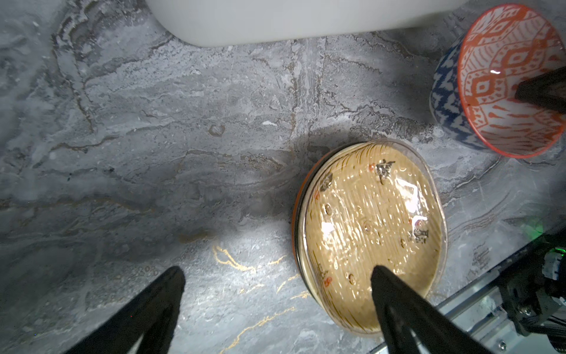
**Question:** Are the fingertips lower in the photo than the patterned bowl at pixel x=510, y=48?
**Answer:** yes

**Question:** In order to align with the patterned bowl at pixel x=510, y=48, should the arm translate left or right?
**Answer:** right

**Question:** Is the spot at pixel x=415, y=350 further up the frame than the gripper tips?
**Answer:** no

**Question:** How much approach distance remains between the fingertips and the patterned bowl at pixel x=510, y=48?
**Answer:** 0.146 metres

